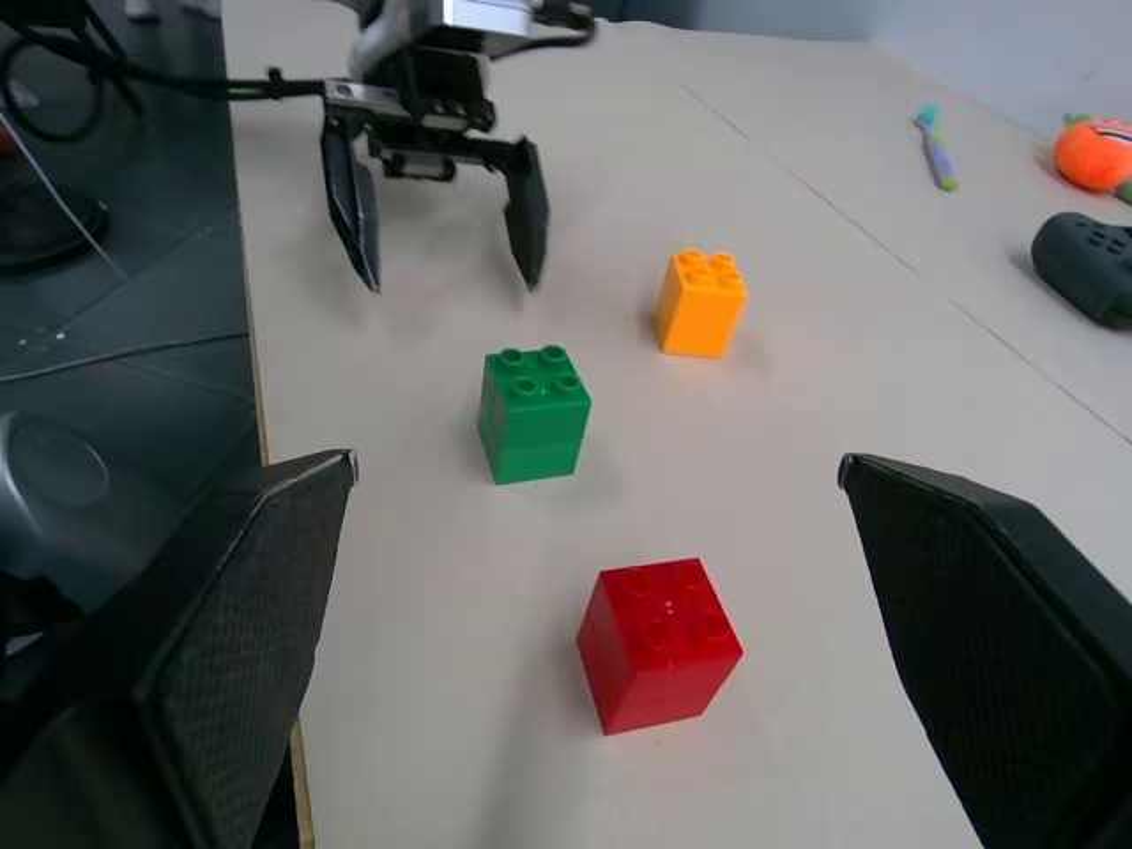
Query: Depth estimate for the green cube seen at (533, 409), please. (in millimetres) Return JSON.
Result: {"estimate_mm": 237}
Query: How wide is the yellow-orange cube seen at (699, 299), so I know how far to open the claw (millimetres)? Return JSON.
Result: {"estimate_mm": 40}
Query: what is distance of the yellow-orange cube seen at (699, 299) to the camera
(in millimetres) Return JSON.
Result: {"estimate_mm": 312}
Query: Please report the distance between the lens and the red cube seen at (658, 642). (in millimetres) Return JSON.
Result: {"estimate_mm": 177}
